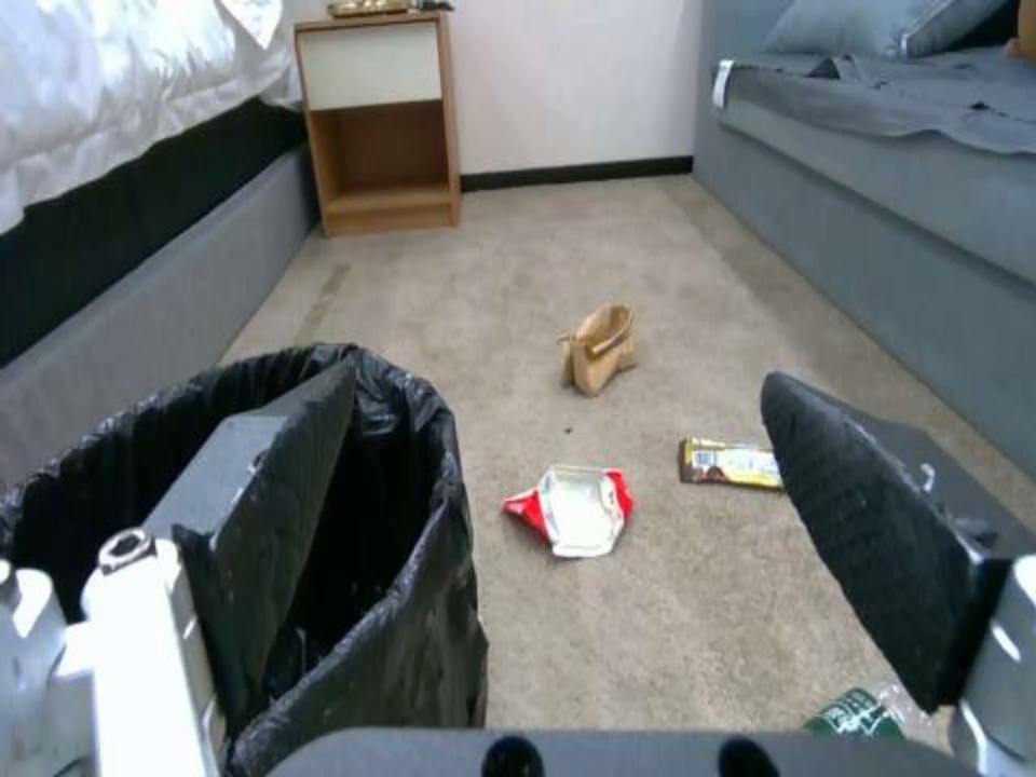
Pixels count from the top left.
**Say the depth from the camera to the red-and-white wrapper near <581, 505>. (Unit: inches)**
Close to 24.9 inches.

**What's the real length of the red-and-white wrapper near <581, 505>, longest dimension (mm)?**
It comes to about 157 millimeters.

